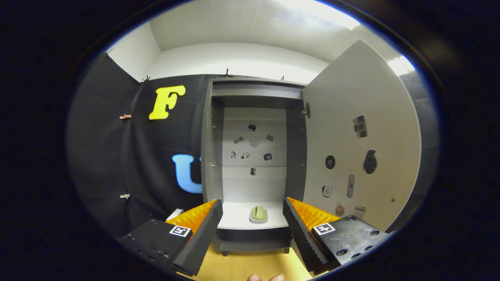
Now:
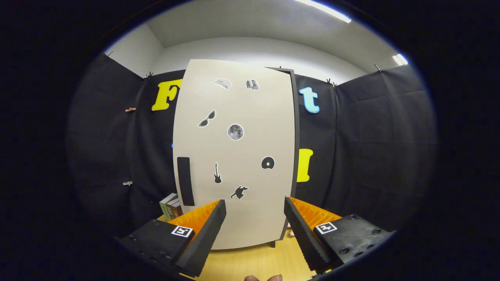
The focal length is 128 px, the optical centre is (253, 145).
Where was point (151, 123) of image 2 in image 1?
[148, 132]
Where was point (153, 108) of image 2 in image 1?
[150, 117]
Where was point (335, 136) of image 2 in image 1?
hidden
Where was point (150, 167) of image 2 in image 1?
[149, 181]
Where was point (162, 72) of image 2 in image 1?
[160, 77]
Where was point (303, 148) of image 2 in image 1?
hidden
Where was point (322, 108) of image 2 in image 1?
hidden
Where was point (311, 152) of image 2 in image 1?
hidden
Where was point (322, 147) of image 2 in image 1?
hidden
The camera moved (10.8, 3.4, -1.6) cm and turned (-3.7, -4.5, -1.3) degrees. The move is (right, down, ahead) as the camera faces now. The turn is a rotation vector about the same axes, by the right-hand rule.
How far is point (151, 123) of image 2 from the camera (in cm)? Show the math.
Same point in image 1: (148, 132)
Lens distortion: too large to triangulate
Depth: about 79.5 cm
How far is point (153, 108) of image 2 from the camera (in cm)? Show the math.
Same point in image 1: (150, 117)
Lens distortion: too large to triangulate
Depth: about 79.4 cm
